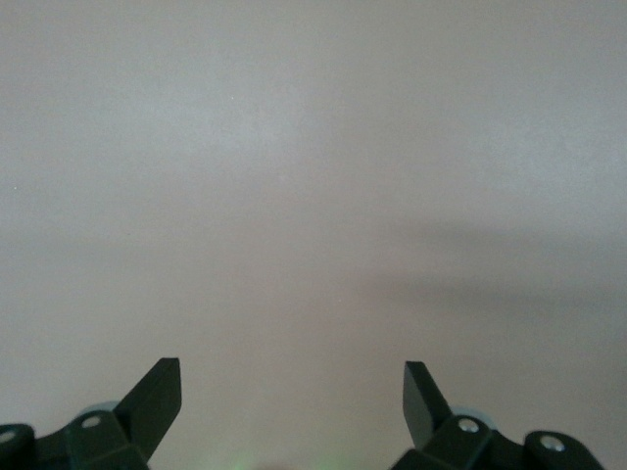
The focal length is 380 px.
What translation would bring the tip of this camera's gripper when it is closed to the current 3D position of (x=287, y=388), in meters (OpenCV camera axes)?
(-0.038, 0.184, 0.462)

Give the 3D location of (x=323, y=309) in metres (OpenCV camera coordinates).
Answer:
(0.011, 0.111, 0.600)

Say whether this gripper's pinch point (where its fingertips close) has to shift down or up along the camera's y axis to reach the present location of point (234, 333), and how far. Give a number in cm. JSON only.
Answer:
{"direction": "down", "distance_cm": 9.1}

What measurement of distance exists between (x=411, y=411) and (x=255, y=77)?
1.712ft

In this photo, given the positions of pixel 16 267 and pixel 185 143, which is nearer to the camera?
pixel 185 143

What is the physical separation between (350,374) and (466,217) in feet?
1.007

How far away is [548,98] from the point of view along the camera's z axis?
0.527 m

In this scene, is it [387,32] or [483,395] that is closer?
[387,32]

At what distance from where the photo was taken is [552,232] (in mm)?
556

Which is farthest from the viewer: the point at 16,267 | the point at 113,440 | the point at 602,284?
the point at 16,267

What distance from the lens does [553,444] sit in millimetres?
95

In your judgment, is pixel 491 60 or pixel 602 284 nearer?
pixel 491 60

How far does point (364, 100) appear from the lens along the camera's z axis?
544 millimetres

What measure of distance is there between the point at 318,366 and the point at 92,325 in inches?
15.14

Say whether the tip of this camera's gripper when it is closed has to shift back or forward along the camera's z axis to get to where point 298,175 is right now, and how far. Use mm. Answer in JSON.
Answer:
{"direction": "forward", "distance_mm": 404}

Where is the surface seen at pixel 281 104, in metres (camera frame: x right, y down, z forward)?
(-0.051, -0.197, 0.553)

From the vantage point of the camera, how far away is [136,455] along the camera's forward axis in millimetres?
84

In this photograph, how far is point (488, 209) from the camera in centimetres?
55.7

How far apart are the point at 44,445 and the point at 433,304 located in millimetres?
549

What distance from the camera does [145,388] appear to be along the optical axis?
12.5cm

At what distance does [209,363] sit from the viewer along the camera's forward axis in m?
0.628

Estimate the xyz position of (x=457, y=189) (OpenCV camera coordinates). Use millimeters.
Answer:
(206, -73, 556)

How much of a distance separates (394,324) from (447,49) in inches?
16.12

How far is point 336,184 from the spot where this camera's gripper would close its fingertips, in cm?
42.9

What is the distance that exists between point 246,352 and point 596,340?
1.791 ft

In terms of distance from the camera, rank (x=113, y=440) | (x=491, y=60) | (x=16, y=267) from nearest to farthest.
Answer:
1. (x=113, y=440)
2. (x=491, y=60)
3. (x=16, y=267)

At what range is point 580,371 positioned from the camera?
586 millimetres
